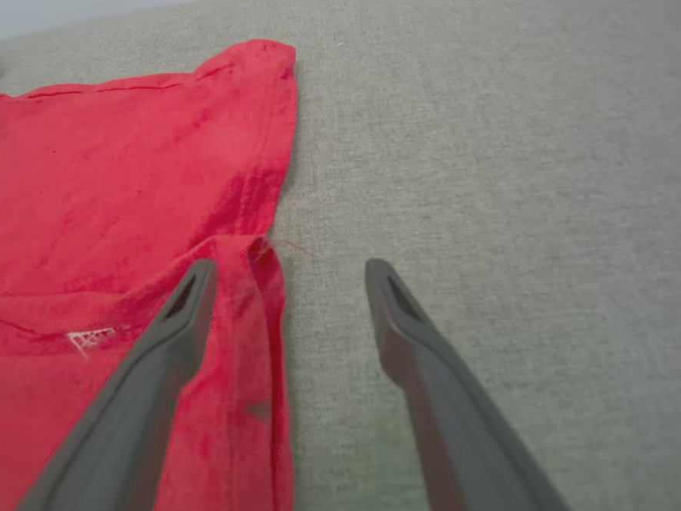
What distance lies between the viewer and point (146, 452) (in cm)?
6.0

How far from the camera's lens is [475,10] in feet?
0.821

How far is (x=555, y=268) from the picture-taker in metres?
0.158

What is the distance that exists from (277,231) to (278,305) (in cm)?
3.6

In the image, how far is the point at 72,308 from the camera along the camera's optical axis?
13.9 cm

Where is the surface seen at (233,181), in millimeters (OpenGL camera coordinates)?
(-50, 35, -171)

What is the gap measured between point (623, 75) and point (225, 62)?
0.218 meters

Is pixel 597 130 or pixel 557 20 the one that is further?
pixel 557 20

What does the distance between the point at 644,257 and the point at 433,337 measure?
126mm

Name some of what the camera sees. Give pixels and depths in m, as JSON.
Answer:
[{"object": "red hem", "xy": [251, 314], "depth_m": 0.134}]

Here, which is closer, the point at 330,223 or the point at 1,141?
the point at 330,223

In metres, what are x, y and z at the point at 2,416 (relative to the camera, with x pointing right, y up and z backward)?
(-0.129, -0.062, -0.126)

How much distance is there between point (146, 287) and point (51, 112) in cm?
16.7

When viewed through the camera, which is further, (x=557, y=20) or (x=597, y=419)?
(x=557, y=20)

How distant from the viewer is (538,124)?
0.195 meters

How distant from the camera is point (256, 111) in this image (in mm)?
196

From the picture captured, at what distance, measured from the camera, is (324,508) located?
120mm

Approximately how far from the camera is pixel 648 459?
12.9 cm
